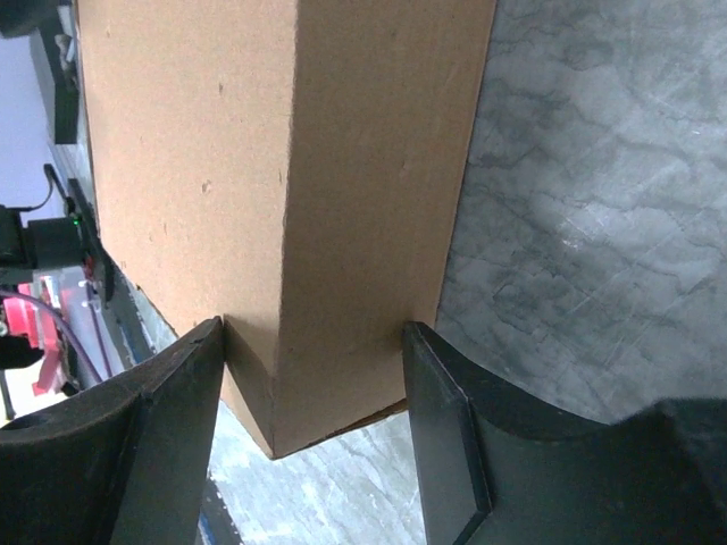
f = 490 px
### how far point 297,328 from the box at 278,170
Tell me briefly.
Straight line: 3.7cm.

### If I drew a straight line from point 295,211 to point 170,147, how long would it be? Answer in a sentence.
That's roughly 7.1cm.

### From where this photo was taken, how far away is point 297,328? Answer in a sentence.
That's 11.6cm.

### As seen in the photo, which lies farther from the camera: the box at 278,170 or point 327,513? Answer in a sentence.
The more distant is point 327,513.

